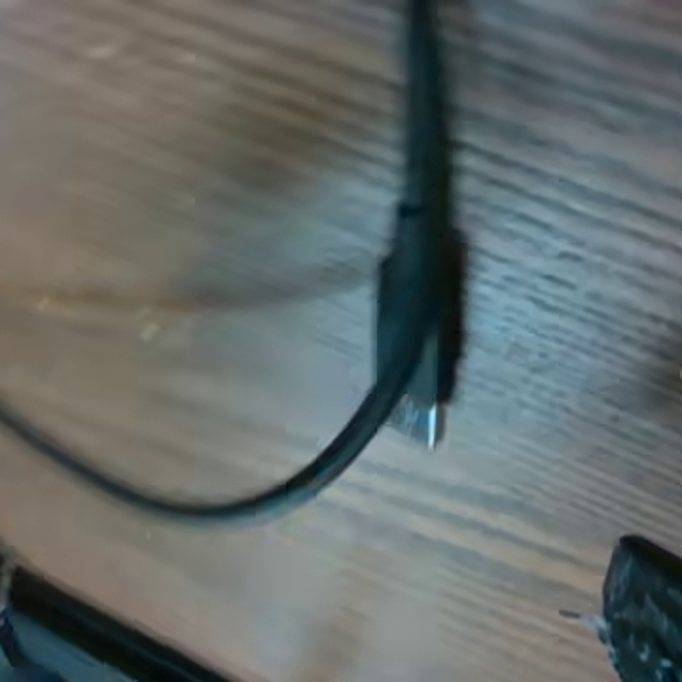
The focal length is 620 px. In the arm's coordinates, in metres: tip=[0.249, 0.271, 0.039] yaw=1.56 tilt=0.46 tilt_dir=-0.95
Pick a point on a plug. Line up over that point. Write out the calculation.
Plug: pixel (421, 311)
Going straight down, the gripper lands at: (387, 389)
Error right in the picture ~ 0.005 m
Error up in the picture ~ 0.022 m
Picture right, in the arm's axes = (cos(yaw), sin(yaw)) = (cos(1.56), sin(1.56)) = (0.011, 1.000)
Picture up, in the arm's axes = (-sin(yaw), cos(yaw)) = (-1.000, 0.011)
Move = error right * picture right + error up * picture up = 0.005 * (0.011, 1.000) + 0.022 * (-1.000, 0.011) = (-0.022, 0.005) m
Target = tip + move = (0.249, 0.271) + (-0.022, 0.005) = (0.227, 0.276) m
Length of the move = sqrt((-0.022)**2 + 0.005**2) = 0.023 m
Lined up already (within 0.02 m)? 0.023 >= 0.02, so no
